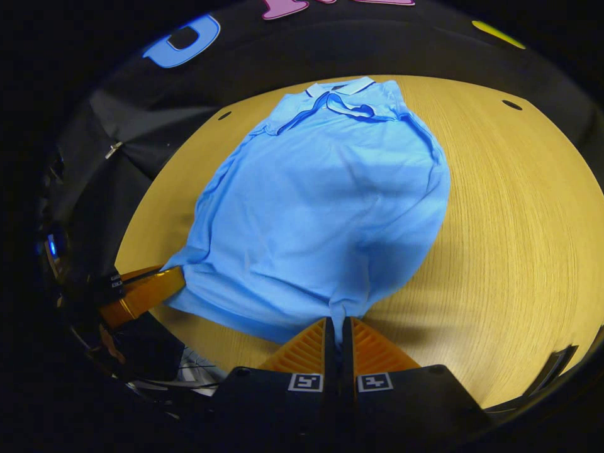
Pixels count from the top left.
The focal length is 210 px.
Q: For this image, determine the depth of the point at [469, 158]. Answer in centimeters. Roughly is fine.
A: 17 cm
Q: which one closer to camera, the point at [458, 217] or the light blue polo shirt @ [323, 201]?
A: The point at [458, 217]
Q: the point at [382, 243] further from lens than the point at [334, 216]
A: No
